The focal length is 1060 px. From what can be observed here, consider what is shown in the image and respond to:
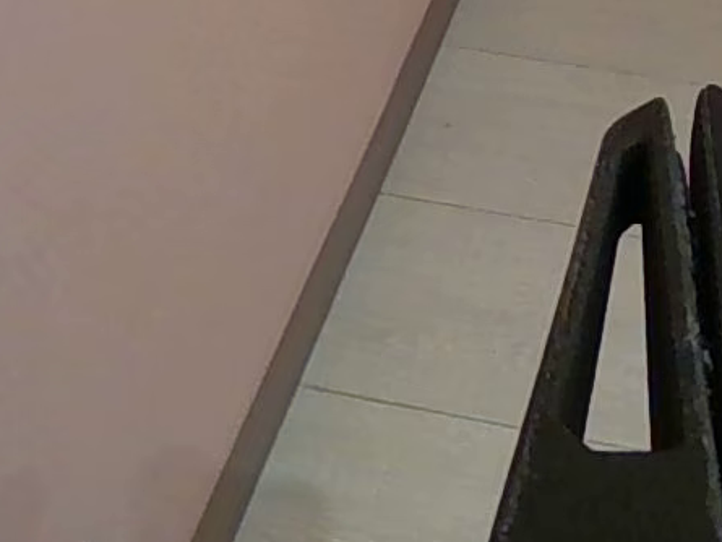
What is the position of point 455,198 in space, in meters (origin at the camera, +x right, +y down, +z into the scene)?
(0.085, -0.064, 0.942)

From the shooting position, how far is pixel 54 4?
1.628 feet

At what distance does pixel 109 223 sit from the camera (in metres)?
0.57

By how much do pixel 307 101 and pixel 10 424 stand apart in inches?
13.19

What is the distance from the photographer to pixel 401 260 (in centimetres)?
91.1

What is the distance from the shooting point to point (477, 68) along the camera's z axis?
40.47 inches

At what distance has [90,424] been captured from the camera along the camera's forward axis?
59.5 centimetres

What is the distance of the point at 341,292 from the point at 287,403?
0.11 m

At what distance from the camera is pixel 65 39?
0.51 m

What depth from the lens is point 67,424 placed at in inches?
22.63

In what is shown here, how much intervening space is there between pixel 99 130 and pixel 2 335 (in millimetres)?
107

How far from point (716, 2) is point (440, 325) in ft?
1.54

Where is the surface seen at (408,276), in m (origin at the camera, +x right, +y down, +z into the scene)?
(0.042, 0.004, 0.902)

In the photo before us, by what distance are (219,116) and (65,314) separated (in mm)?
166

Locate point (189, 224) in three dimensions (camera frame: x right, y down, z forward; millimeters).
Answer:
(-96, -28, 655)

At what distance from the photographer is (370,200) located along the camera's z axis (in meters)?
0.94

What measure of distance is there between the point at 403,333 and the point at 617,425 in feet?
0.62

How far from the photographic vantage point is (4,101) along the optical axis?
0.48 m
